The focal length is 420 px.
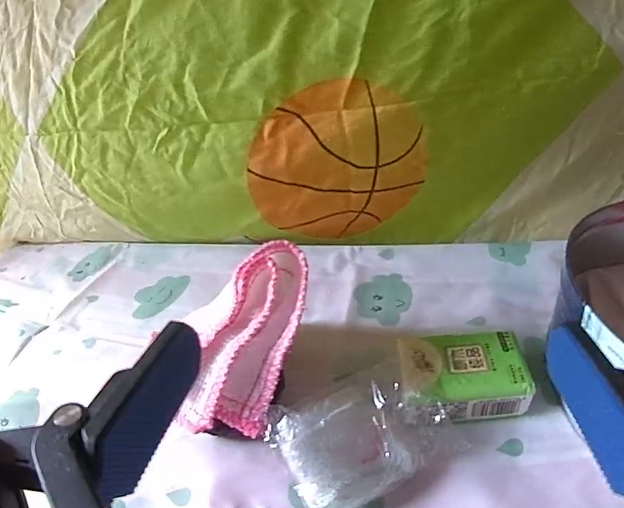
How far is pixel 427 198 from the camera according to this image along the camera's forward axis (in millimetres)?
344

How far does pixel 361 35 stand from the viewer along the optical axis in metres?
0.263

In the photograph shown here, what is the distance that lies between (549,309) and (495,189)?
0.396 ft

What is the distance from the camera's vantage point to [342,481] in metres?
0.164

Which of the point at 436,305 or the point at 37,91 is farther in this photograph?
the point at 37,91

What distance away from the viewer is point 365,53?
271 millimetres

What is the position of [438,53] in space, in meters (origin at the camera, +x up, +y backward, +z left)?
(0.143, -0.263, -0.088)

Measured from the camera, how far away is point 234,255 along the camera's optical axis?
390 millimetres

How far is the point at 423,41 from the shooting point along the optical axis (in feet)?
0.852

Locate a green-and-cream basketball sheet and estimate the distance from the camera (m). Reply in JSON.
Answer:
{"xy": [357, 13], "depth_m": 0.256}

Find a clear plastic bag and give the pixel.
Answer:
(344, 450)

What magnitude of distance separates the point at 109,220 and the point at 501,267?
0.382 m

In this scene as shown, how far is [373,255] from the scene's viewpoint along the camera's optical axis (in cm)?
36.7

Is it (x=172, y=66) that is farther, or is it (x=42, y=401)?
(x=172, y=66)

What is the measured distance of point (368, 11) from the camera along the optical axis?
0.831ft

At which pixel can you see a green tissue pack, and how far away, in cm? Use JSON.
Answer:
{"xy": [474, 371], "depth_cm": 19.7}

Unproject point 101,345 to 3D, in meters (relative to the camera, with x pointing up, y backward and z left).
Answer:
(-0.072, -0.285, 0.161)

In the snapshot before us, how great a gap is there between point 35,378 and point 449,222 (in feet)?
1.209

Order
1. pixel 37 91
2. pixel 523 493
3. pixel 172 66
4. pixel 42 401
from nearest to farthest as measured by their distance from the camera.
pixel 523 493, pixel 42 401, pixel 172 66, pixel 37 91

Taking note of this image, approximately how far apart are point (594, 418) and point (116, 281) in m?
0.388
